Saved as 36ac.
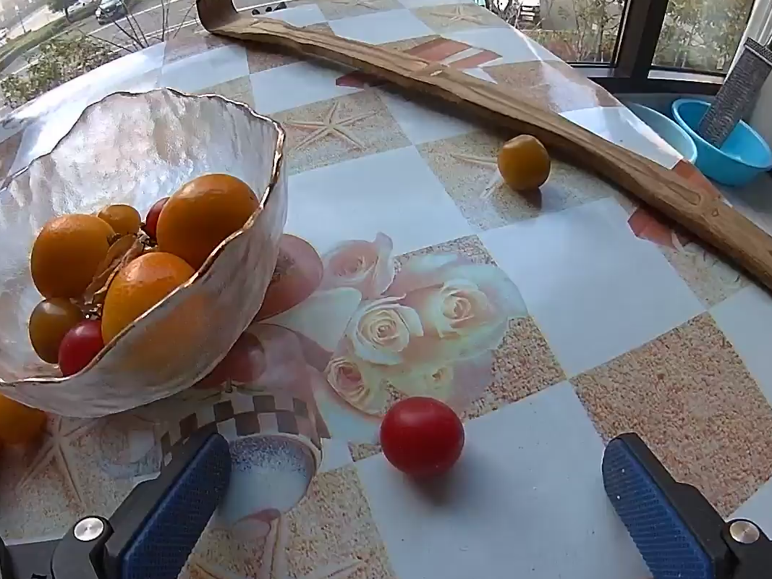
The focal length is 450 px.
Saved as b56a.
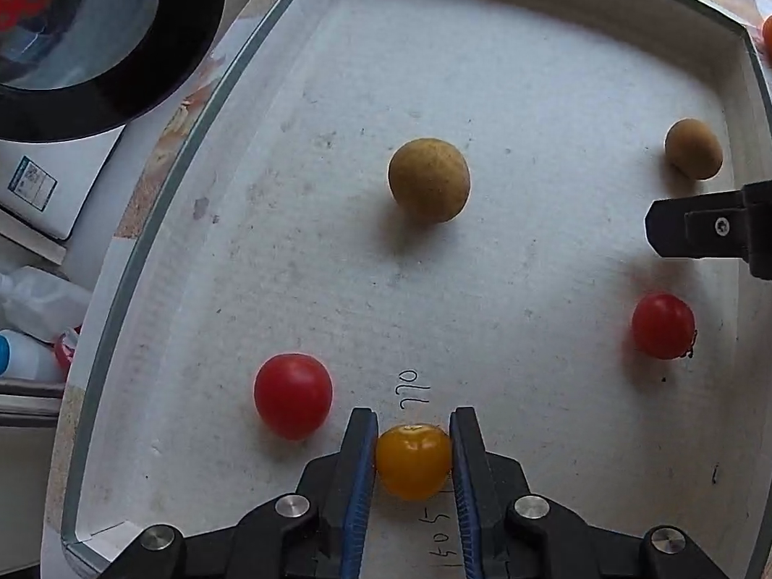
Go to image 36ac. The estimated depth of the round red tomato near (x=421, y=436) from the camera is one hundred one millimetres.
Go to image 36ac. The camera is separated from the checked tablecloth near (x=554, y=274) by one hundred fifty millimetres.
